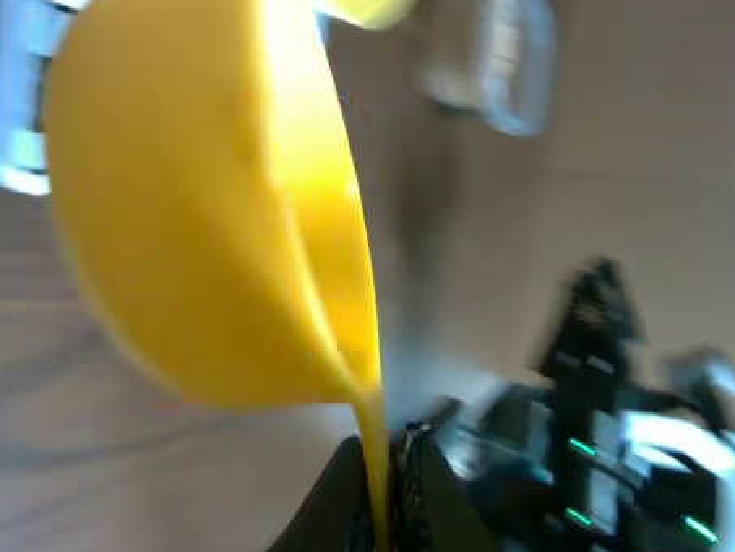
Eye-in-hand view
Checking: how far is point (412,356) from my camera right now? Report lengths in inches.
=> Around 21.2 in.
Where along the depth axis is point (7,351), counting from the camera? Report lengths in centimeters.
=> 19.6 cm or so.
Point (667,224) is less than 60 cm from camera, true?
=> No
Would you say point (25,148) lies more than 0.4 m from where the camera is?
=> No
